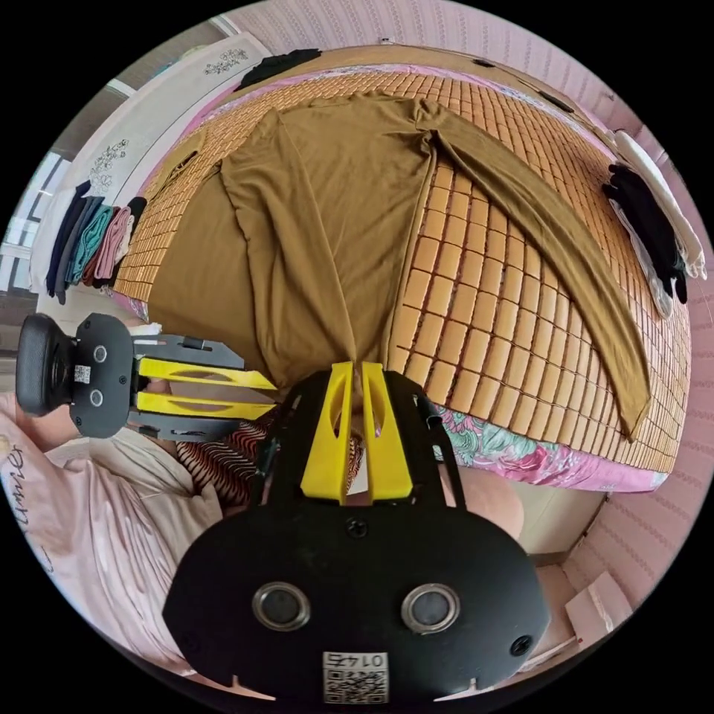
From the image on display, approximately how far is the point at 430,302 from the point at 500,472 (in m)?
0.206

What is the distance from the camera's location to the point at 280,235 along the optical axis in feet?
0.667

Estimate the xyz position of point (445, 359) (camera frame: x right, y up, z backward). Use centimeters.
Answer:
(7.8, 0.4, -18.0)

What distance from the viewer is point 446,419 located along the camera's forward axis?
0.183 m

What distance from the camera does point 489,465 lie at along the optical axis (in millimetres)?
188

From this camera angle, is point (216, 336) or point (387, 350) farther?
point (216, 336)

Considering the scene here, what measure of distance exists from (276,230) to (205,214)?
193 millimetres

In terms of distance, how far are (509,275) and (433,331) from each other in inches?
4.06

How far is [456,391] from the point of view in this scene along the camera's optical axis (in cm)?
17.8

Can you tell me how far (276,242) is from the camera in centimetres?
20.9

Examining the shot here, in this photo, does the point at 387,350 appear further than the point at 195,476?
No

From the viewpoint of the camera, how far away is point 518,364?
165 mm

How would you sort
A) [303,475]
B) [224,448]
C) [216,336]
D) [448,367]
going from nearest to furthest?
[303,475]
[448,367]
[216,336]
[224,448]

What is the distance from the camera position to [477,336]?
17.3 centimetres

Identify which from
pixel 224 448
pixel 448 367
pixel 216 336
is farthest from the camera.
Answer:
pixel 224 448

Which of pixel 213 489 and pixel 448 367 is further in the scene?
pixel 213 489

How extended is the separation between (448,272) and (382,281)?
0.212 ft

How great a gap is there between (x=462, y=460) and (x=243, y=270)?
1.108 ft

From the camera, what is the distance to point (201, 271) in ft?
0.761

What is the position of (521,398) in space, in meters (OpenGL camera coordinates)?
(0.156, -0.033, -0.164)

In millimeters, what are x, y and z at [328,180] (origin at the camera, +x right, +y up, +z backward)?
(-40, 233, -202)

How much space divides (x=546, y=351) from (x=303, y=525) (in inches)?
9.38

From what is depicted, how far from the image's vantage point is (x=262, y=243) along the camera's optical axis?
21.2 cm
